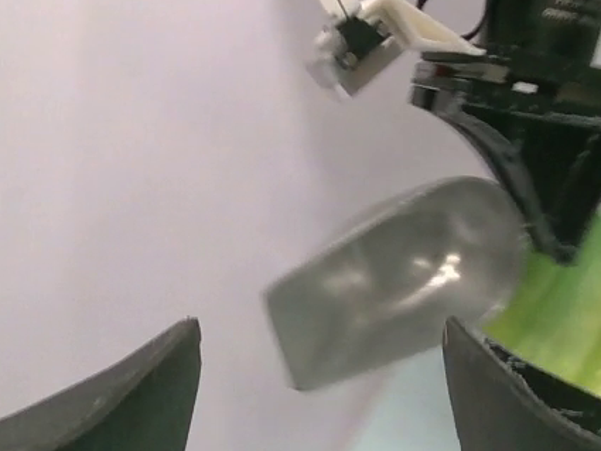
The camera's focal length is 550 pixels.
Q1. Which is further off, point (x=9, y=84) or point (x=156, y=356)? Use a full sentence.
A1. Measured from the camera, the farther of point (x=9, y=84) and point (x=156, y=356) is point (x=9, y=84).

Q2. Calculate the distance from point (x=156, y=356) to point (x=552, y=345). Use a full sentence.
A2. From point (x=156, y=356) to point (x=552, y=345) it is 28.8cm.

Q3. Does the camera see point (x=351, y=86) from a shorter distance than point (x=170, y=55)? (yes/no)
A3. yes

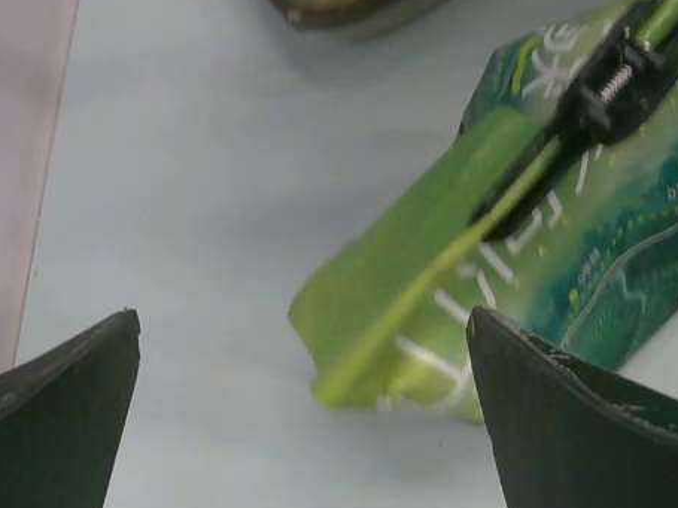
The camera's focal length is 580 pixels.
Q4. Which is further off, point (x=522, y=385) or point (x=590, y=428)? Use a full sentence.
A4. Measured from the camera, the farther of point (x=522, y=385) and point (x=590, y=428) is point (x=522, y=385).

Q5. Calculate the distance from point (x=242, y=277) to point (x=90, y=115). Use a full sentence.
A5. From point (x=242, y=277) to point (x=90, y=115) it is 24.2cm.

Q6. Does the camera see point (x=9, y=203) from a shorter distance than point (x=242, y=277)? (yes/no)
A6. no

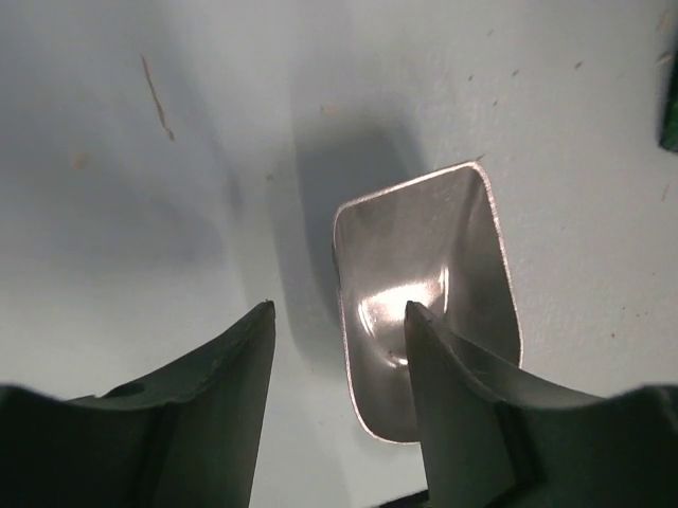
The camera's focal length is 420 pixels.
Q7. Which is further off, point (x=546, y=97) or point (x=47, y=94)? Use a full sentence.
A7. Measured from the camera, the farther of point (x=546, y=97) and point (x=47, y=94) is point (x=546, y=97).

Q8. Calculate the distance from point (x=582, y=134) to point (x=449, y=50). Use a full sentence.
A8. From point (x=582, y=134) to point (x=449, y=50) it is 7.7cm.

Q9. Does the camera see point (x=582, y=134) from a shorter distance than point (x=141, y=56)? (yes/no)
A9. no

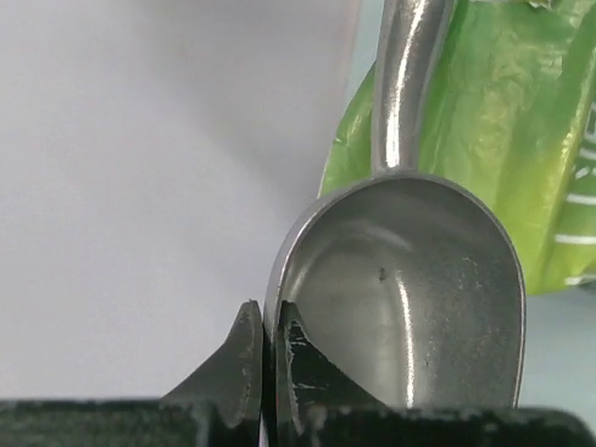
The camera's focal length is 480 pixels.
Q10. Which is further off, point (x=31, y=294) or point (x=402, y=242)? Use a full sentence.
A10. Measured from the camera, the farther of point (x=31, y=294) and point (x=402, y=242) is point (x=31, y=294).

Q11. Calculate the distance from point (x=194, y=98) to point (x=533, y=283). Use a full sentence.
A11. From point (x=194, y=98) to point (x=533, y=283) it is 44.9cm.

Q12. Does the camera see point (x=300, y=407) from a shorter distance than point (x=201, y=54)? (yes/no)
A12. yes

